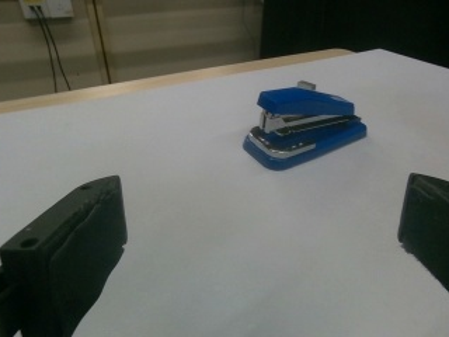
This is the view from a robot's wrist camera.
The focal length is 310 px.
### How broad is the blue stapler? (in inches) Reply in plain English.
That'd be about 3 in.

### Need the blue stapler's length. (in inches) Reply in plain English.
Approximately 5 in.

